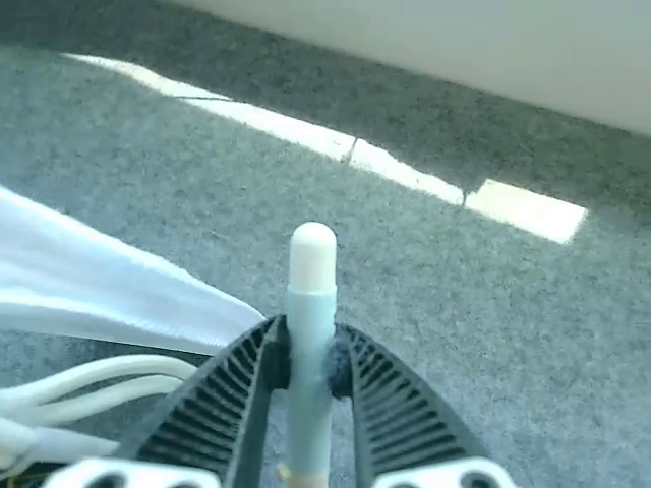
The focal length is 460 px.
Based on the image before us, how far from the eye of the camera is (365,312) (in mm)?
298

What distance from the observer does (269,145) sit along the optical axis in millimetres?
377

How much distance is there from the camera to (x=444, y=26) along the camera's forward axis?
39.6cm

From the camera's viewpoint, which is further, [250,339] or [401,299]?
[401,299]

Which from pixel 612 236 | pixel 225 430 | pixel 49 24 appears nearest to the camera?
pixel 225 430

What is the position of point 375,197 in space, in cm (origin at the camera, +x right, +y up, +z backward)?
(3.0, 3.6, -35.1)

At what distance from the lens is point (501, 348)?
0.287 metres

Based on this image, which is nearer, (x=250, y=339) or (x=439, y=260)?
(x=250, y=339)

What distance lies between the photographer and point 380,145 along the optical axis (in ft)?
1.251

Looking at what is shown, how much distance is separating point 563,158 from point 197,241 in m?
0.299

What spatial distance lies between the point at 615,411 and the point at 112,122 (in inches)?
16.54

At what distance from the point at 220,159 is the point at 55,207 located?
123 mm

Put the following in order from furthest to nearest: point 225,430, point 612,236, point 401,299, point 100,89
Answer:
point 100,89 → point 612,236 → point 401,299 → point 225,430

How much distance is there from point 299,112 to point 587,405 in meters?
0.306

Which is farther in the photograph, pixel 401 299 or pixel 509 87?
pixel 509 87

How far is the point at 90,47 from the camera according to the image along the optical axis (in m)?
0.441

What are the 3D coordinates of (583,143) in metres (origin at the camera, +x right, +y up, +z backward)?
(0.209, 0.085, -0.390)

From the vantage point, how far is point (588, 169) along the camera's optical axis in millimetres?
374

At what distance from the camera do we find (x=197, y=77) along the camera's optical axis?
42.1cm

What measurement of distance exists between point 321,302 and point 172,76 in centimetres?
37.1

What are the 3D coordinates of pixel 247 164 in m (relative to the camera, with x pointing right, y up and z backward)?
(-0.071, 0.064, -0.365)

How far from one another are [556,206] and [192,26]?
0.383 metres

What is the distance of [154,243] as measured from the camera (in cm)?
32.1
